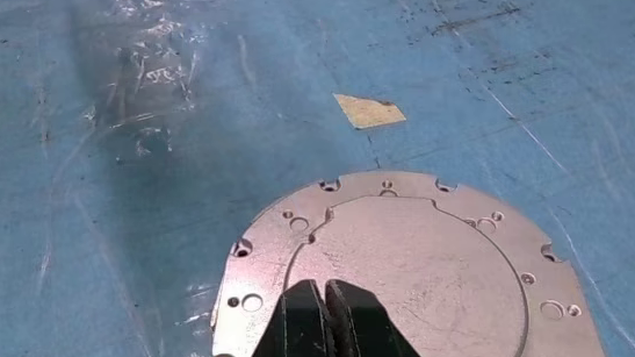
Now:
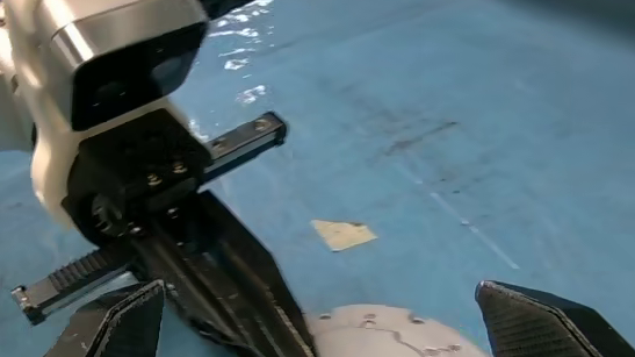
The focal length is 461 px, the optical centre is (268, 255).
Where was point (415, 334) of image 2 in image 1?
[447, 202]
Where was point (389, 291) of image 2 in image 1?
hidden
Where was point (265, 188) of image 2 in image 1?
[287, 54]
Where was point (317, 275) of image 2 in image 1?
[334, 150]
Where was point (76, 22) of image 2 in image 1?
out of view
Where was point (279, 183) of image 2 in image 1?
[303, 50]
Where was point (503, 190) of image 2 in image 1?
[562, 87]
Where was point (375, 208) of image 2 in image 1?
[410, 89]
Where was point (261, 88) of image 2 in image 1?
out of view
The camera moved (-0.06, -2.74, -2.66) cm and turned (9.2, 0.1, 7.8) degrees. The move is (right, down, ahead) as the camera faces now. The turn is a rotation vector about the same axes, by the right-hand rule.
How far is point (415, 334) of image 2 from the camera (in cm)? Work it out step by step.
Match in image 1: (447, 202)
Lens distortion: small
With the camera's turn undone = (447, 202) rotated by (-9.2, -0.1, -7.8) degrees = (441, 253)
Parallax in y = 253 - 334 = -81 px
Pixels from centre = 253 - 255 = -2 px
Depth = (focal length * move down - pixels from centre * move ahead) / parallax = (461 * (-2.74) - (-2) * (-2.66)) / (-81) = (-1263.14 - 5.32) / (-81) = -1268.46 / (-81) = 15.7 cm
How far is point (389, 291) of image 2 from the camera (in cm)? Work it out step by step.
Match in image 1: hidden, so can't triangulate
Depth: about 22.6 cm
